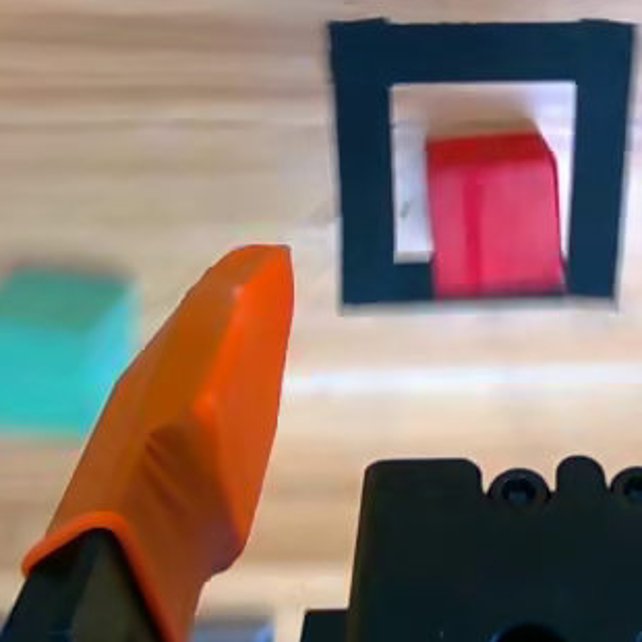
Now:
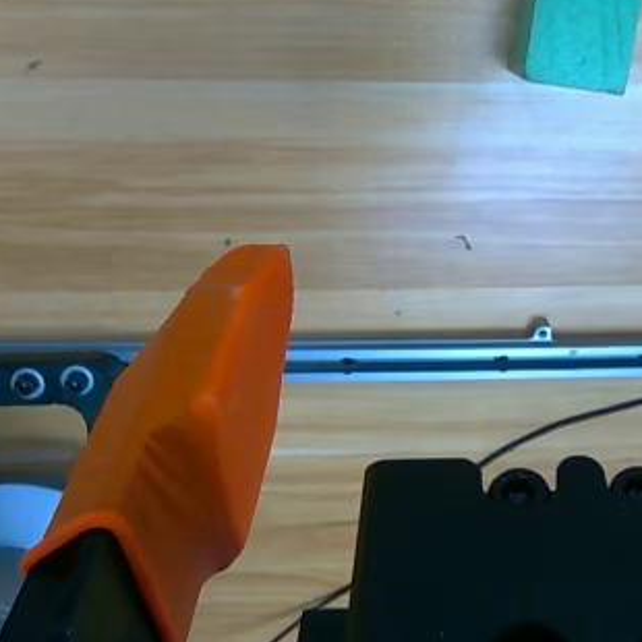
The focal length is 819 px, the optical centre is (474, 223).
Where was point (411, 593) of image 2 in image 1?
on the gripper
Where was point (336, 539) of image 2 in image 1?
out of view
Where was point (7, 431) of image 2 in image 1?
out of view
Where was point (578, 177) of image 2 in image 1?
hidden
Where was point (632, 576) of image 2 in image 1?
on the gripper
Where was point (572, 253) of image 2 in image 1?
hidden
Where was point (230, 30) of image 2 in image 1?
out of view
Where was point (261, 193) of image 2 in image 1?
out of view
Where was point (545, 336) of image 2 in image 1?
hidden
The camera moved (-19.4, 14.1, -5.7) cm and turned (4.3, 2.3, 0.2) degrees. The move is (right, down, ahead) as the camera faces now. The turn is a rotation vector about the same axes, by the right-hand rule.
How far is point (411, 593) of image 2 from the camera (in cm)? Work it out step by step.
Same point in image 1: it moves with the camera, so can't triangulate
Depth by eye ≈ 6.8 cm
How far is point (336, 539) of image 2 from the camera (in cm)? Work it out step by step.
Same point in image 1: out of view, so can't triangulate
Depth by eye ≈ 39.7 cm
